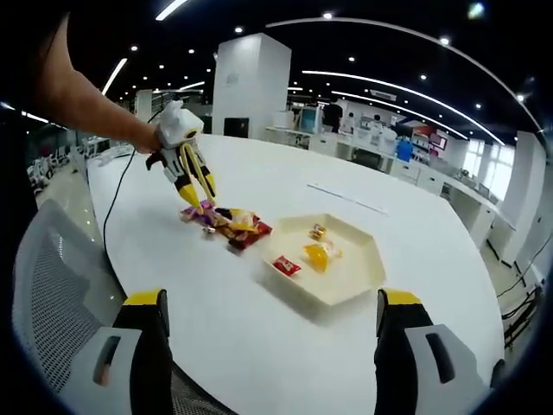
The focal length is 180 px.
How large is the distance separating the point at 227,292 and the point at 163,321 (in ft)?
0.567

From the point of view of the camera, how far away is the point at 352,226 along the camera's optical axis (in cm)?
34.8

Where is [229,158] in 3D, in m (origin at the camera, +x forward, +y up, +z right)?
(0.830, 0.249, -0.209)

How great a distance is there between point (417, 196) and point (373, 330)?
80.0 cm

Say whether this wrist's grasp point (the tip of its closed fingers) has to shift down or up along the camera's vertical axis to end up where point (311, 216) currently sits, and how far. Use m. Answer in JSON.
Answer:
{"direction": "up", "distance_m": 0.044}

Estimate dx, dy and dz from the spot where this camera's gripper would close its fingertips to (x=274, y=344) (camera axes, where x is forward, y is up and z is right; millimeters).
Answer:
(43, -100, -10)

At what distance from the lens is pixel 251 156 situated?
90.8 cm

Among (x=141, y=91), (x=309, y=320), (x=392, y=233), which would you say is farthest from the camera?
(x=141, y=91)

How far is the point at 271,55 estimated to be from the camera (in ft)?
7.562

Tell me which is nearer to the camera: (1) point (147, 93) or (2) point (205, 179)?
(2) point (205, 179)

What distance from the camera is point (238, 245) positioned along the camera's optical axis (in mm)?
305

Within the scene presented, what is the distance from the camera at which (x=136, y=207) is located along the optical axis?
1.261ft

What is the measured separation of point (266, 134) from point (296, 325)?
126.35 inches

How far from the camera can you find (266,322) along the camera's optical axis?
0.198 m

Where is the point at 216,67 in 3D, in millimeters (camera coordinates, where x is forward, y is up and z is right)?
(2584, 2749, -1094)

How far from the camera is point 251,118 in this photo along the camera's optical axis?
267.1cm

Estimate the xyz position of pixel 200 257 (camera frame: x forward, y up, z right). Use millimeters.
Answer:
(282, -78, -123)

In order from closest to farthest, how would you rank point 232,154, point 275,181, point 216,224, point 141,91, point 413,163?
point 216,224 < point 275,181 < point 232,154 < point 413,163 < point 141,91

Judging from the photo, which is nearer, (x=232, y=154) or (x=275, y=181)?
(x=275, y=181)

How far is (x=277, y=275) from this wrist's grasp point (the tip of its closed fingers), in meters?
0.122

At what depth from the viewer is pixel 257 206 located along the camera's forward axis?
1.487 ft

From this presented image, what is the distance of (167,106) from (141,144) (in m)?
0.103

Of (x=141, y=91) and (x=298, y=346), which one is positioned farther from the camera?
(x=141, y=91)

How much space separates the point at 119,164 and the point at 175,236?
835mm

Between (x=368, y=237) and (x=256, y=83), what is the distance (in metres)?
2.952

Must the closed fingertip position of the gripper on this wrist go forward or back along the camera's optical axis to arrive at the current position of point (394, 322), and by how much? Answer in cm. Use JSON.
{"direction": "back", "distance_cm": 6.8}

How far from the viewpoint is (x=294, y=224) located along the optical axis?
0.360 metres
